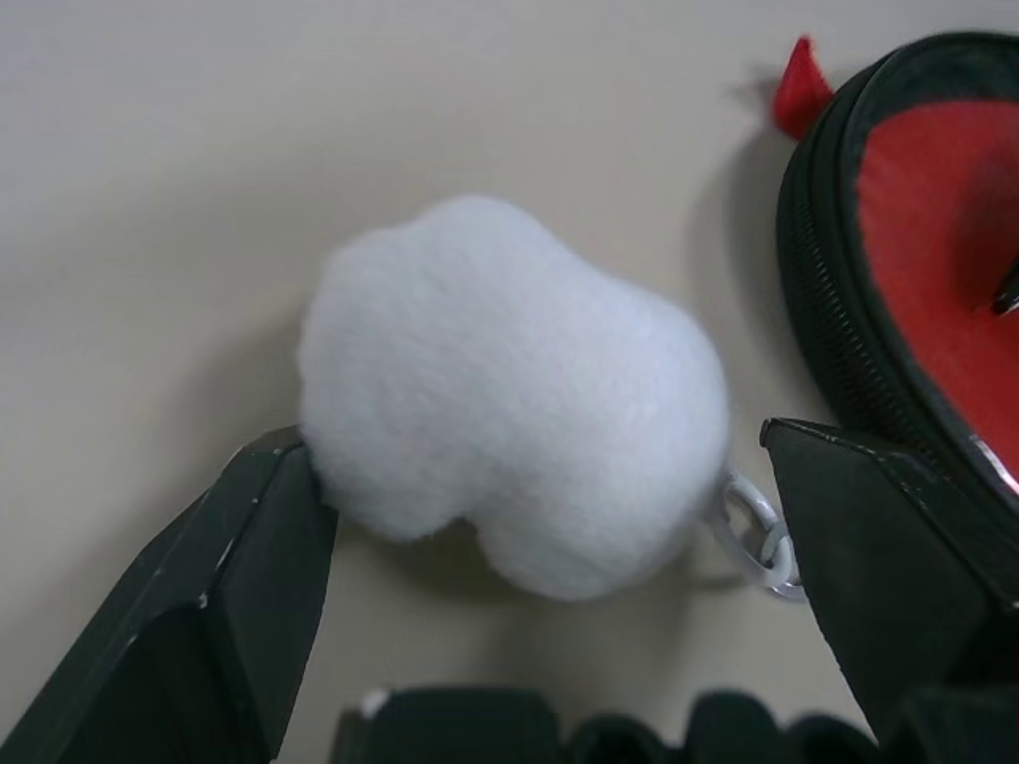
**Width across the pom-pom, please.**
roughly 4.5 centimeters

